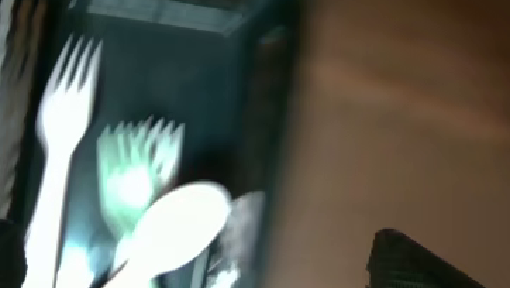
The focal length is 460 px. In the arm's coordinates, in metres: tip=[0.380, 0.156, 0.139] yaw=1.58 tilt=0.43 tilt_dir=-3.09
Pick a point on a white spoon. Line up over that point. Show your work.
White spoon: pixel (183, 222)
Where the gripper would land: (199, 159)
Offset right in the image ≈ -0.007 m
Offset up in the image ≈ -0.027 m
Image right, in the arm's axes = (cos(yaw), sin(yaw)) = (cos(1.58), sin(1.58)) = (-0.009, 1.000)
Image up, in the arm's axes = (-sin(yaw), cos(yaw)) = (-1.000, -0.009)
Move = offset right * image right + offset up * image up = -0.007 * (-0.009, 1.000) + (-0.027) * (-1.000, -0.009) = (0.027, -0.007) m
Target = tip + move = (0.380, 0.156) + (0.027, -0.007) = (0.407, 0.149) m
Length of the move = sqrt(0.027^2 + (-0.007)^2) = 0.028 m
Lined up already (within 0.02 m)? 0.028 >= 0.02, so no
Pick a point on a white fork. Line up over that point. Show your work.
White fork: pixel (66, 100)
Where the gripper would land: (199, 159)
Offset right in the image ≈ -0.069 m
Offset up in the image ≈ 0.030 m
Image right, in the arm's axes = (cos(yaw), sin(yaw)) = (cos(1.58), sin(1.58)) = (-0.009, 1.000)
Image up, in the arm's axes = (-sin(yaw), cos(yaw)) = (-1.000, -0.009)
Move = offset right * image right + offset up * image up = -0.069 * (-0.009, 1.000) + 0.030 * (-1.000, -0.009) = (-0.029, -0.069) m
Target = tip + move = (0.380, 0.156) + (-0.029, -0.069) = (0.351, 0.087) m
Length of the move = sqrt((-0.029)^2 + (-0.069)^2) = 0.075 m
Lined up already (within 0.02 m)? 0.075 >= 0.02, so no
